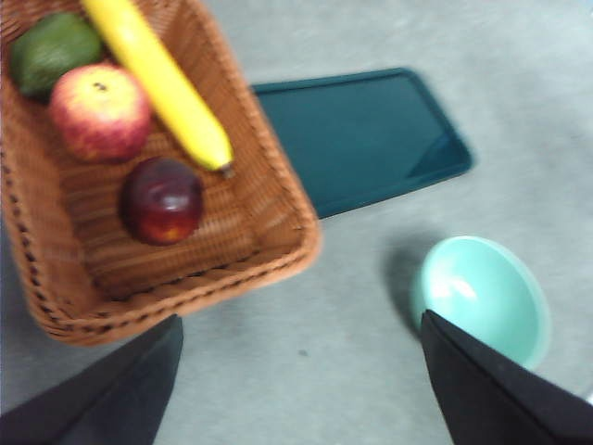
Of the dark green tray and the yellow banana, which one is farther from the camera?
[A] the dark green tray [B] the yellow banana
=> [A] the dark green tray
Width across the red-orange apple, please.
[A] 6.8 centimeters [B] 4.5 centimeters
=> [A] 6.8 centimeters
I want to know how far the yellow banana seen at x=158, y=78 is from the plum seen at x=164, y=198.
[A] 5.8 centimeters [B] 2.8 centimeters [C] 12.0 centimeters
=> [C] 12.0 centimeters
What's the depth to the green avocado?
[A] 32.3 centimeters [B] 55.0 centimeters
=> [A] 32.3 centimeters
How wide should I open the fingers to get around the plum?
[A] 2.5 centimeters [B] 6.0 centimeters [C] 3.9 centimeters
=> [B] 6.0 centimeters
